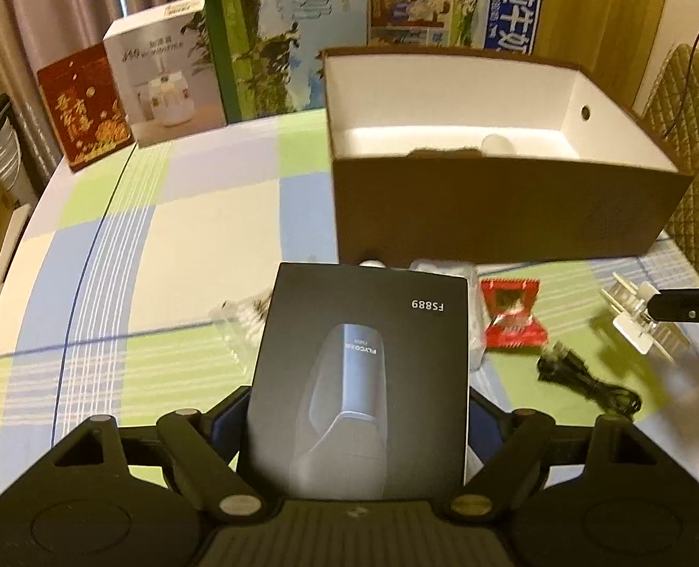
[request] What's the extra depth of the surface at (498,90) beyond the surface at (231,351), in m? Roughly is fine.
[reply] 0.15 metres
[request] How far into the scene is the worktop at (198,213), counting from the camera, in m? Roughly is fine.
[reply] 0.40 metres
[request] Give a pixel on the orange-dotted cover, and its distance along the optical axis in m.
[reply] Not in frame
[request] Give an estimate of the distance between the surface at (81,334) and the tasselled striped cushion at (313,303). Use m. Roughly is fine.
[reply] Not in the image
[request] At which pixel can you see the blue-and-white milk carton, and how far away, in m?
[reply] (457,5), 0.45 metres
[request] Estimate the camera's range to the surface at (161,24). Use m. Roughly is fine.
[reply] 0.36 metres
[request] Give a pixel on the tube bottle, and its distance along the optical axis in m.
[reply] Not in view
